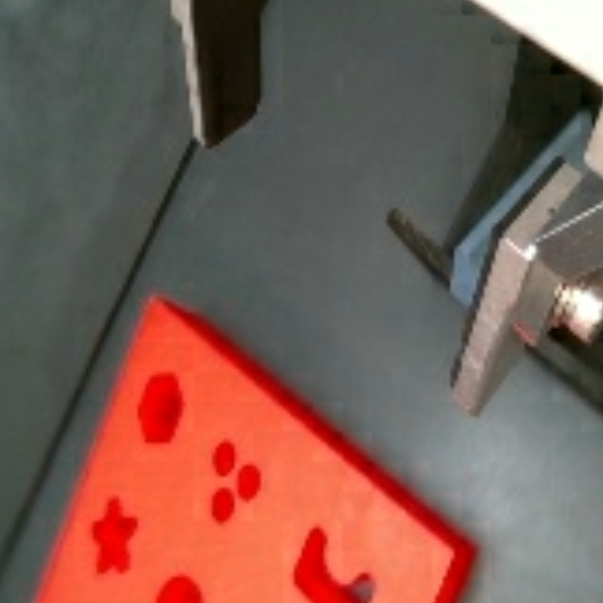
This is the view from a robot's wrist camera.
Along the camera's viewing axis, the spot at pixel (x=344, y=381) is 361 mm out.
Between the spot at pixel (x=422, y=534) and the spot at pixel (x=50, y=482), the one closer to the camera is the spot at pixel (x=422, y=534).
In camera coordinates, the spot at pixel (x=262, y=284) has a depth of 405 mm.
The estimated depth of the spot at pixel (x=530, y=403) from the camera is 305 mm.
distance from the spot at pixel (x=262, y=284) to the spot at pixel (x=422, y=534) is roughly 182 mm
The estimated distance from the spot at pixel (x=530, y=403) to the spot at pixel (x=392, y=519) is 90 mm.
